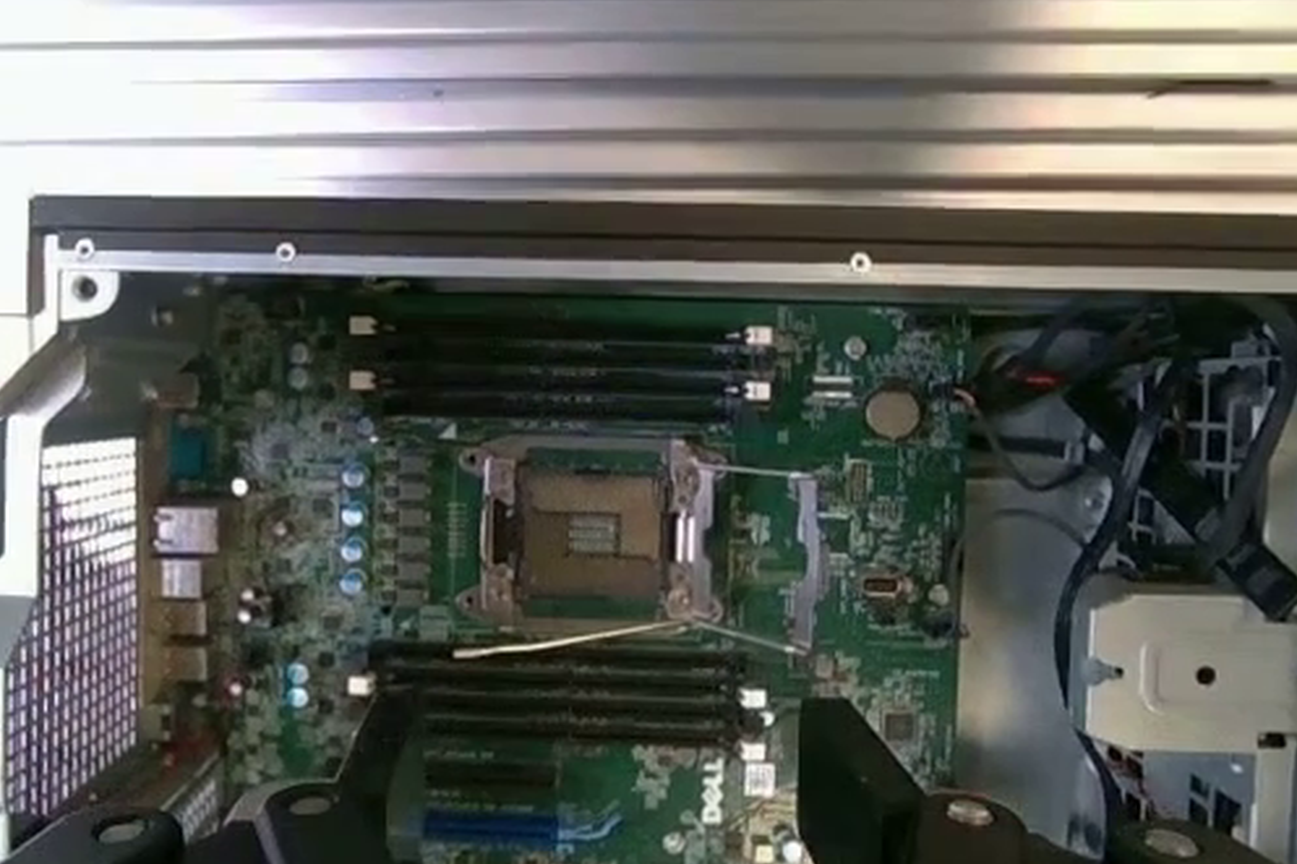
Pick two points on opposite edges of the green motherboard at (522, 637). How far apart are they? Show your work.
Physical size ≈ 30.0 cm
Edges: (173, 623), (955, 656)
Apparent size = √((955 − 173)² + (656 − 623)²) = 783 px
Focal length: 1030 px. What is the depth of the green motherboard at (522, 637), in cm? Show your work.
Depth = focal length × physical size ÷ apparent size = 1030 × 30.0 ÷ 783 = 39.5 cm
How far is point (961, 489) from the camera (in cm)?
39.3
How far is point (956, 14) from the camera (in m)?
0.41
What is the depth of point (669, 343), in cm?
39.2
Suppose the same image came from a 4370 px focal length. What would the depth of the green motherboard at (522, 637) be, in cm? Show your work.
Depth = focal length × physical size ÷ apparent size = 4370 × 30.0 ÷ 783 = 167.4 cm
